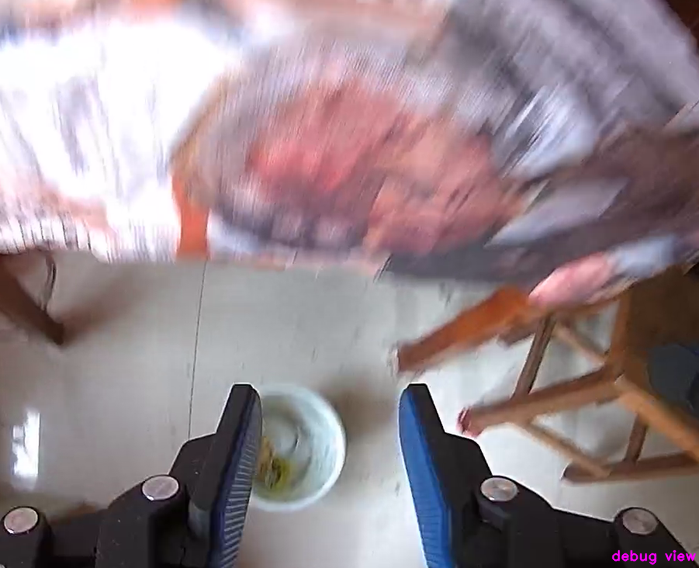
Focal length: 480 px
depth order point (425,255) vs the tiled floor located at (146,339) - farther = the tiled floor located at (146,339)
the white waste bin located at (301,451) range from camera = 79.1 centimetres
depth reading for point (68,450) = 68.7 centimetres
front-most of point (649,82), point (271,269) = point (649,82)
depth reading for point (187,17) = 16.3 centimetres
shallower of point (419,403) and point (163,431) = point (419,403)
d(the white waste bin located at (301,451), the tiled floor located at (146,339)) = 34.2 centimetres
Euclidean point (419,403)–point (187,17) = 16.7 centimetres
